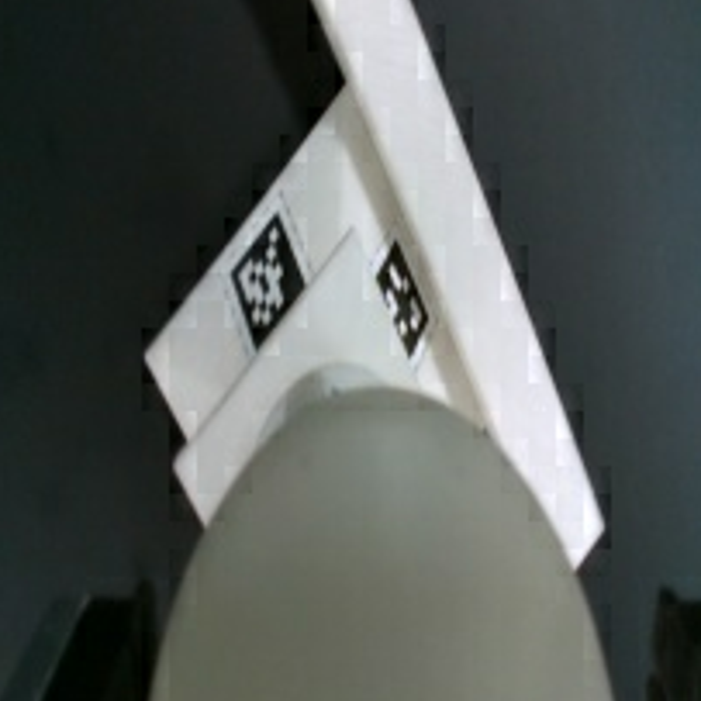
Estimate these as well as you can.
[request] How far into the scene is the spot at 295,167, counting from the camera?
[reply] 18.2 cm
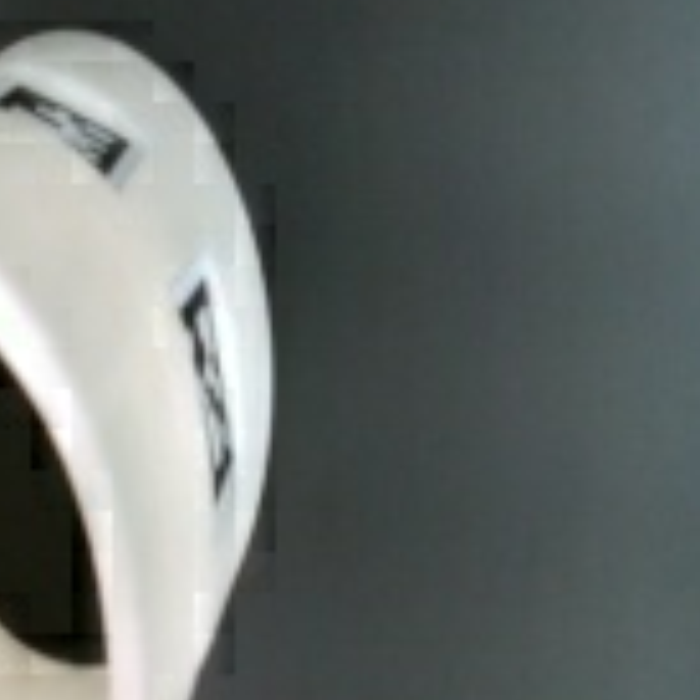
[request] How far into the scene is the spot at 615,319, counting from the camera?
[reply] 19.5 cm
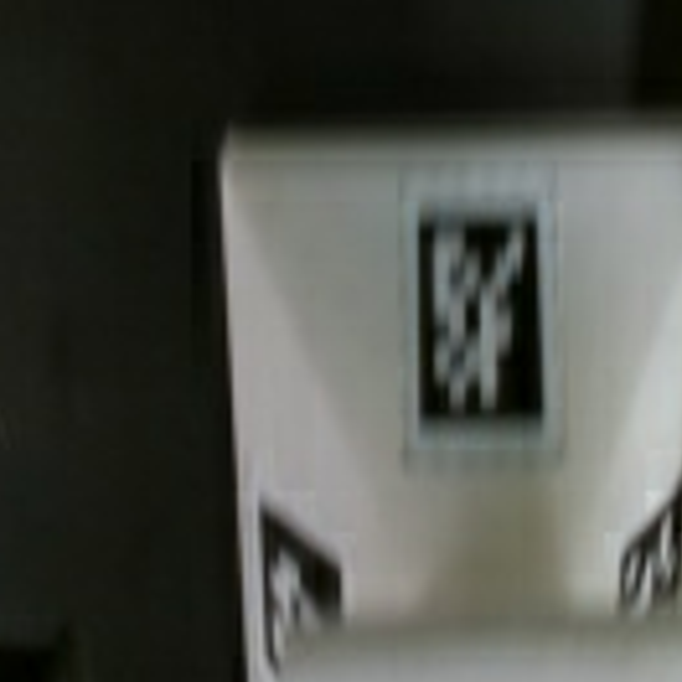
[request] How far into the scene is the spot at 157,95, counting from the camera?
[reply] 14.4 cm
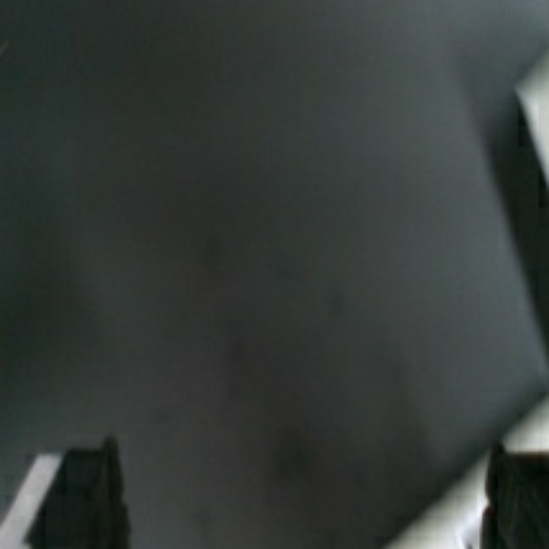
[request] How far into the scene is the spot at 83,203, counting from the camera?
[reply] 17.1 cm
